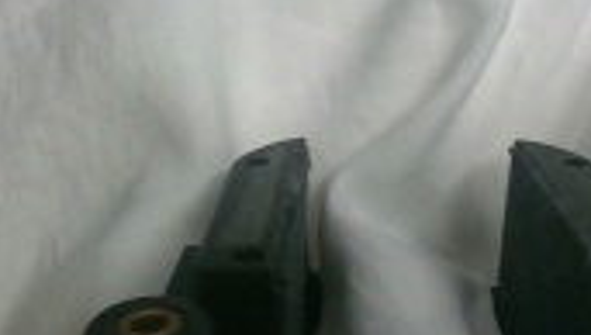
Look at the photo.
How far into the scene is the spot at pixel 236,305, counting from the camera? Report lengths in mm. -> 77mm
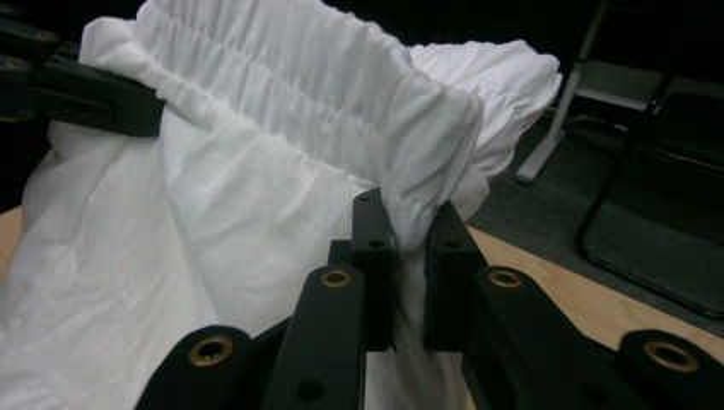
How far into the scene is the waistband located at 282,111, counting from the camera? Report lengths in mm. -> 150mm
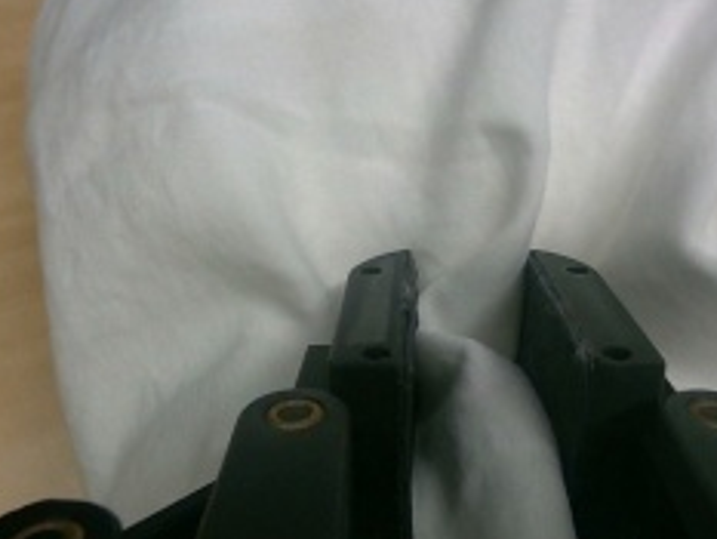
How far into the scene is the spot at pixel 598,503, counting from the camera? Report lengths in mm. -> 79mm
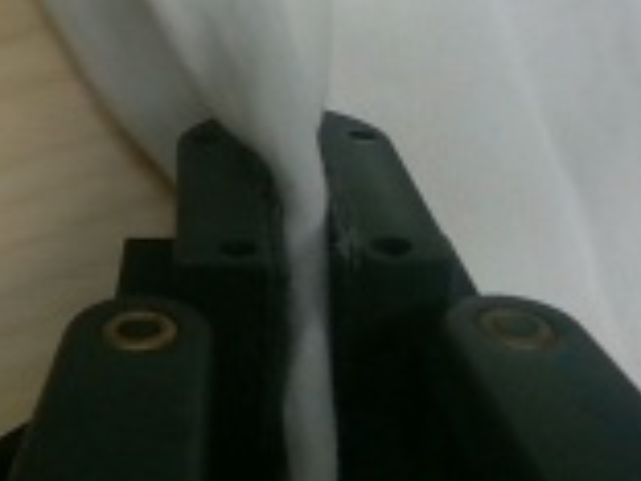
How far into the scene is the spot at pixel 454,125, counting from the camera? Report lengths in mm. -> 150mm
